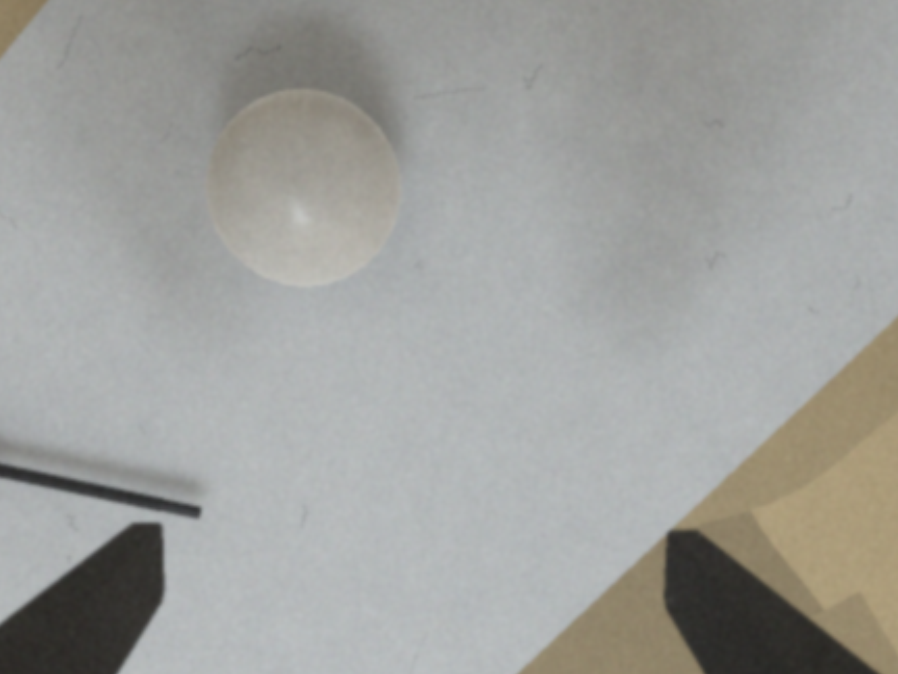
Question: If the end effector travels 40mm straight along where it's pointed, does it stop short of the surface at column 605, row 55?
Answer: yes

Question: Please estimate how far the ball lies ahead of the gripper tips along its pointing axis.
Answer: 23mm

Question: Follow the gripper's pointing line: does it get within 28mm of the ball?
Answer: no

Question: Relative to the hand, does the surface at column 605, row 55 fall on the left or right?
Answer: right

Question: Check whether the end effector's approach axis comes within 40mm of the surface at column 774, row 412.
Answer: no

